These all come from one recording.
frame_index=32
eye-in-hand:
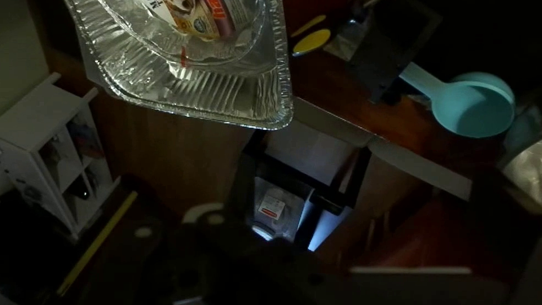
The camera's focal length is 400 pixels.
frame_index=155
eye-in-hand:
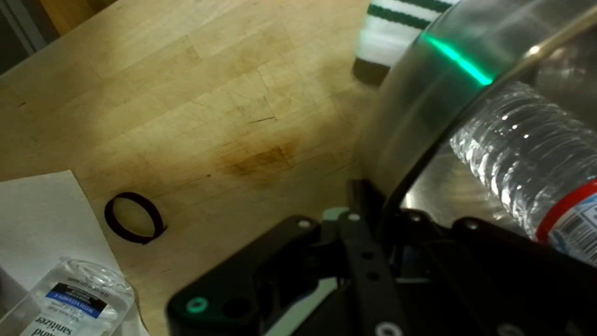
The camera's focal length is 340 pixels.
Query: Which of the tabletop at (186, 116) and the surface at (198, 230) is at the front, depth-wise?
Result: the tabletop at (186, 116)
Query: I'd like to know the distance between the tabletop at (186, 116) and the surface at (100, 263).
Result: ~0.23 m
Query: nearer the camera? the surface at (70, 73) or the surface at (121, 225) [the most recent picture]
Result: the surface at (70, 73)
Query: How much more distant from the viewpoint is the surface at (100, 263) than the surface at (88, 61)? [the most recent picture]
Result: ~0.11 m
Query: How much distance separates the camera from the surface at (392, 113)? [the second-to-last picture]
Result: ~0.46 m
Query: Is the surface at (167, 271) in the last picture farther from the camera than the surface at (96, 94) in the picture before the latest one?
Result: no
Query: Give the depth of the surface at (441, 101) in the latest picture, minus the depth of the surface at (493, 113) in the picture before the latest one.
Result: -0.26 m
